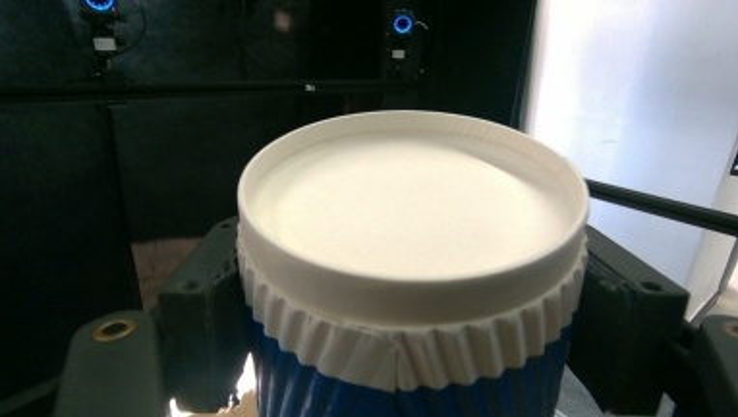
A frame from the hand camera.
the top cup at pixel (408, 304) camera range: 0.057 m
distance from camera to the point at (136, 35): 1.004 m
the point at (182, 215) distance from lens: 1.236 m
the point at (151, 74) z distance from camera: 1.050 m
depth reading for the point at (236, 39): 1.156 m
